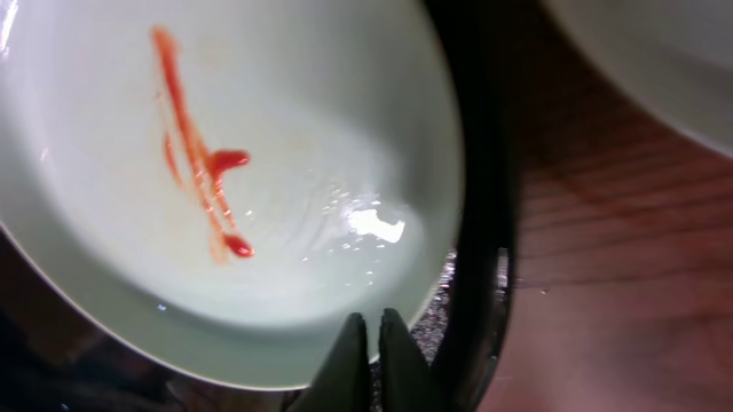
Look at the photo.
| the plate near (229, 229) left-right relation to gripper | left |
| the plate near (229, 229) depth along approach from the fingertips | 57 mm |
